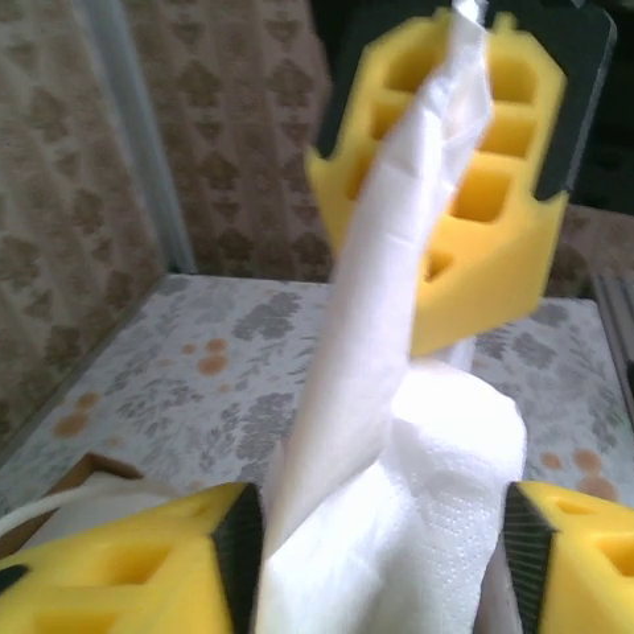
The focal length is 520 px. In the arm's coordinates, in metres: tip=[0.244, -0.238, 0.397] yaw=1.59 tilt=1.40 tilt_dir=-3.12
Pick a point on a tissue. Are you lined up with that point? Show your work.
Tissue: pixel (404, 448)
Spot straight below the gripper: (382, 506)
Error right in the picture ≈ 0.004 m
Error up in the picture ≈ 0.005 m
Picture right, in the arm's axes = (cos(yaw), sin(yaw)) = (cos(1.59), sin(1.59)) = (-0.019, 1.000)
Picture up, in the arm's axes = (-sin(yaw), cos(yaw)) = (-1.000, -0.019)
Move = error right × picture right + error up × picture up = 0.004 × (-0.019, 1.000) + 0.005 × (-1.000, -0.019) = (-0.005, 0.004) m
Target = tip + move = (0.244, -0.238) + (-0.005, 0.004) = (0.239, -0.234) m
Distance to move = √((-0.005)² + 0.004²) = 0.006 m
Lined up (within 0.02 m)? 0.006 < 0.02, so yes
